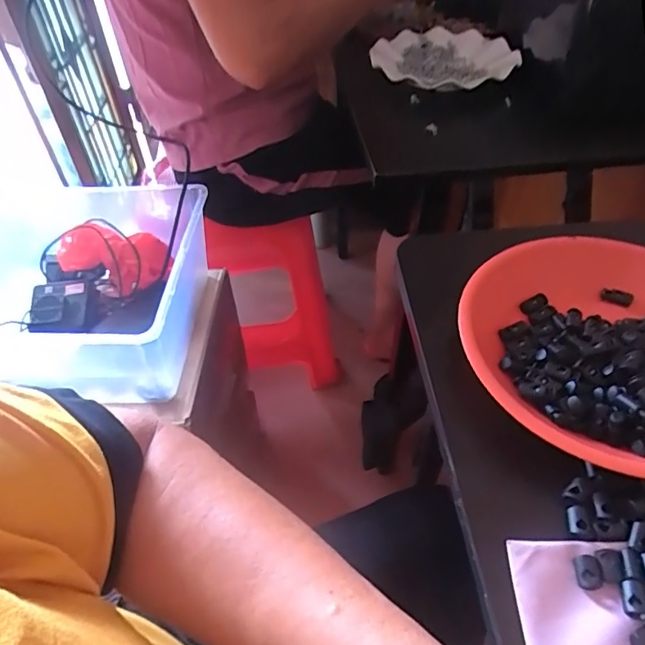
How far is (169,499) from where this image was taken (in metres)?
0.26

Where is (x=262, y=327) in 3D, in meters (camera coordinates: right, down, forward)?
(-0.130, 0.011, 1.094)

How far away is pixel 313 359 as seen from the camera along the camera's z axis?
1164 millimetres

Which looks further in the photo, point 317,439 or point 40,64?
point 40,64

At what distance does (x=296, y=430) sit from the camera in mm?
1050

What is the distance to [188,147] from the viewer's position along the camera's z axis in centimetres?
76.9

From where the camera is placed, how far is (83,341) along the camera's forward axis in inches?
20.84

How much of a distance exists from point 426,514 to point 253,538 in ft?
1.04

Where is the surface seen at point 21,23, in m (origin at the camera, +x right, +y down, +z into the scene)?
(-0.593, -0.590, 1.000)

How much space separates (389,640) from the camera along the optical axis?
0.20 metres

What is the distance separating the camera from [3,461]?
0.20m

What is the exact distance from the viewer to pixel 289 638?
0.21m

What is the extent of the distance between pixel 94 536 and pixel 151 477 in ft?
0.14

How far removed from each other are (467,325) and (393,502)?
0.28 m

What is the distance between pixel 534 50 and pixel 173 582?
2.325 feet

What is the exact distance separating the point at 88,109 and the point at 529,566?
4.760ft

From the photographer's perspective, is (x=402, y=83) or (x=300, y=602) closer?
(x=300, y=602)

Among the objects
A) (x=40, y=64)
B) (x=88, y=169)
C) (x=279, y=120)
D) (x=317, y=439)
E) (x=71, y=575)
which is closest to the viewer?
(x=71, y=575)

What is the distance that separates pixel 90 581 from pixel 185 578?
1.69 inches

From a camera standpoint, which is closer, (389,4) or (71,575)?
(71,575)

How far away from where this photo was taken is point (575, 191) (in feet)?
2.25

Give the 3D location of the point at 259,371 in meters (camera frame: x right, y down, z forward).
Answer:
(-0.142, 0.110, 1.149)

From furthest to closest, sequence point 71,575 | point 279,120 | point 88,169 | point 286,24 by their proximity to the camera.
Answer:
point 88,169
point 279,120
point 286,24
point 71,575
